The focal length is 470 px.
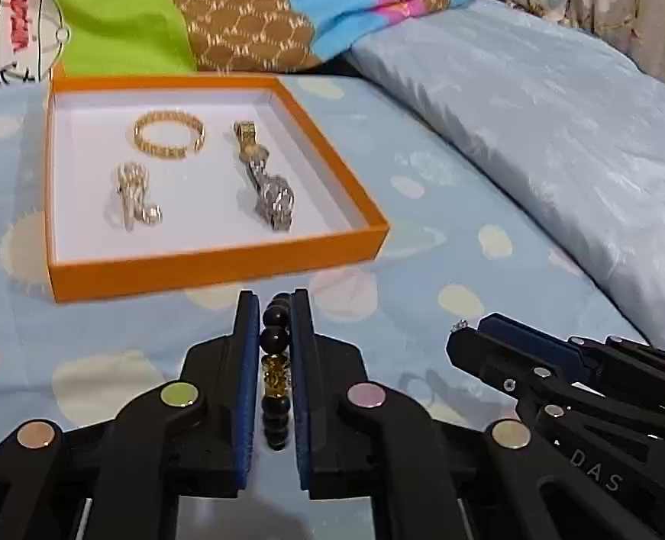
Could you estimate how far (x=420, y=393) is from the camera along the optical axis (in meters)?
0.259

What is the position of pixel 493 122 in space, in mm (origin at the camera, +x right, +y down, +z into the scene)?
(174, -149, 462)

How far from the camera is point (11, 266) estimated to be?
0.736 feet

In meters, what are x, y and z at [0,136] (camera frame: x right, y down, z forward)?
(-0.252, -0.092, 0.283)

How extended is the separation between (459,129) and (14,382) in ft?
1.416

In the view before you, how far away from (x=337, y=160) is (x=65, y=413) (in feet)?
0.822

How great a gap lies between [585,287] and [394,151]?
0.217 meters

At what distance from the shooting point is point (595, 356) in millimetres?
182

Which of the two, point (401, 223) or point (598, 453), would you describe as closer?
point (598, 453)

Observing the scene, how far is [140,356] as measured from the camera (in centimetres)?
22.1

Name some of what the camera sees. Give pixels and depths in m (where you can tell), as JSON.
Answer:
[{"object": "gold bangle", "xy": [169, 133]}, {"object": "black bead bracelet", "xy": [274, 373]}, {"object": "wristwatch", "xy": [268, 183], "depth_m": 0.314}, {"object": "orange tray", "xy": [212, 274], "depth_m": 0.258}]

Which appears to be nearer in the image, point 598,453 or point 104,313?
point 598,453

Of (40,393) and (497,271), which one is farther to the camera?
(497,271)

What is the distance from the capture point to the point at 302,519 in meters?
0.195

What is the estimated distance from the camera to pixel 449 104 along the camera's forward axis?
45.8 centimetres

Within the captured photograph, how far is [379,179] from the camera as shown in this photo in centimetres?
38.8

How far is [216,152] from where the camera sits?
1.152ft

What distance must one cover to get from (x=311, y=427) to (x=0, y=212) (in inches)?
10.58
